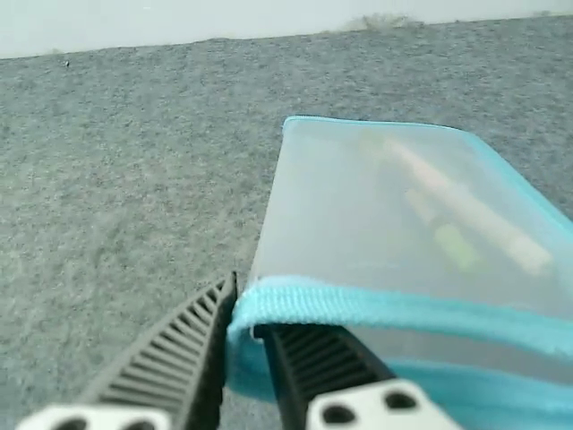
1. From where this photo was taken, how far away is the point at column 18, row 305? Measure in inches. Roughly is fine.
9 in
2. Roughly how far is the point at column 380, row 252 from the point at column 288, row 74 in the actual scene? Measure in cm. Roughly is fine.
21 cm
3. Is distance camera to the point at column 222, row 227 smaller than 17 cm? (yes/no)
no
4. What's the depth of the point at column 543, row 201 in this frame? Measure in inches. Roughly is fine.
9 in
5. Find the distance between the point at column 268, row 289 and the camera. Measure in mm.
108 mm
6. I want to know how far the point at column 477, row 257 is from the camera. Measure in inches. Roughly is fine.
8 in
